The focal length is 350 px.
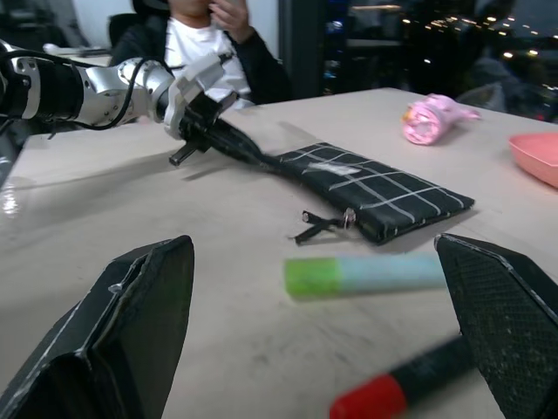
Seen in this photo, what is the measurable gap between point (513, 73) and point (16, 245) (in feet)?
4.07

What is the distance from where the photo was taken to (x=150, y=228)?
315mm

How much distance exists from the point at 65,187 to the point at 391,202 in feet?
1.20

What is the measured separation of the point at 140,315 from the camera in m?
0.06

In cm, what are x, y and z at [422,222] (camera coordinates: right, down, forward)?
(12.3, 0.8, 28.7)

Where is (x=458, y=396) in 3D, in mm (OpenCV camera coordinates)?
(88, 89, 164)

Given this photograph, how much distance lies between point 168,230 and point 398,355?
214 millimetres

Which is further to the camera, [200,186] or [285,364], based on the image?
[200,186]

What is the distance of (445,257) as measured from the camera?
96mm

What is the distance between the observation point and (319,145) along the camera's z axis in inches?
18.06

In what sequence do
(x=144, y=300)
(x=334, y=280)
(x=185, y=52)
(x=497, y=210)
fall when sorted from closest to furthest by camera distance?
(x=144, y=300)
(x=334, y=280)
(x=497, y=210)
(x=185, y=52)

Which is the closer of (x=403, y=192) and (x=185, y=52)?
(x=403, y=192)

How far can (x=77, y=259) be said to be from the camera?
276 mm

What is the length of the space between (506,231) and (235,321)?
240 millimetres

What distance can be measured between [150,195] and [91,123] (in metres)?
0.12

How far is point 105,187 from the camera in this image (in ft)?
1.30

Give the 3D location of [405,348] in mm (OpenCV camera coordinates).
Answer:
(72, 76, 190)

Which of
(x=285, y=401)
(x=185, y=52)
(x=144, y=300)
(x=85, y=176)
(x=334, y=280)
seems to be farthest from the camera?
(x=185, y=52)

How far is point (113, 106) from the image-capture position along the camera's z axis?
404 mm

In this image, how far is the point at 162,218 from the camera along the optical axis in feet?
1.08

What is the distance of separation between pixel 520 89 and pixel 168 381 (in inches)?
47.35

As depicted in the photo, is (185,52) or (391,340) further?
(185,52)

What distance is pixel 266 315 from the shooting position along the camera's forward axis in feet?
0.71
